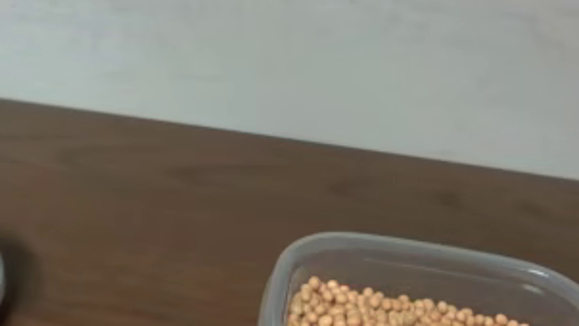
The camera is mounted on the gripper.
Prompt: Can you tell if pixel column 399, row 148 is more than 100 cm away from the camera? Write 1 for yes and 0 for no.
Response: 0

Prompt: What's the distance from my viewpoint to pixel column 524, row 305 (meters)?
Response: about 0.328 m

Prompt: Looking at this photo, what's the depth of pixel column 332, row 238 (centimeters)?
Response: about 33.1 cm

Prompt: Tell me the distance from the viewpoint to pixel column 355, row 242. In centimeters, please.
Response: about 33.2 cm

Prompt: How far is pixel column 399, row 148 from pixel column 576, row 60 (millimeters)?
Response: about 171 mm

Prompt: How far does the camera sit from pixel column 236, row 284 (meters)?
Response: about 0.406 m

